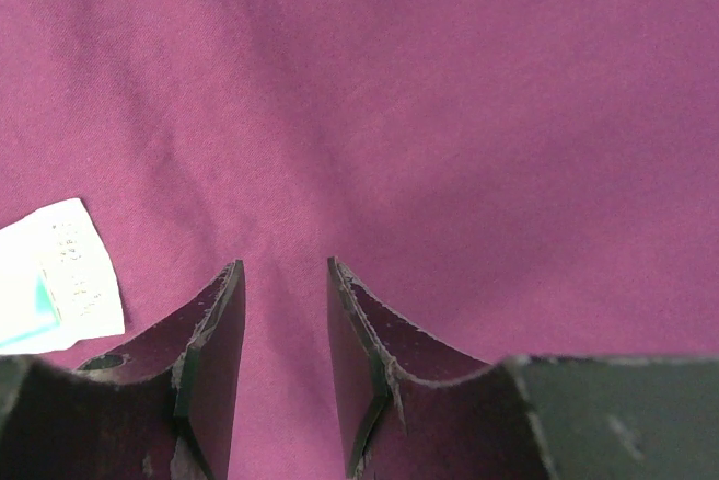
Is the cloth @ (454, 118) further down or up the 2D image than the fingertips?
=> up
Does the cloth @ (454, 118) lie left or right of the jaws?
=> right
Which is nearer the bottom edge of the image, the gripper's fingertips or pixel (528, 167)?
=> the gripper's fingertips
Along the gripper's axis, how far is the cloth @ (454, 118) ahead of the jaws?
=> 7.0 centimetres
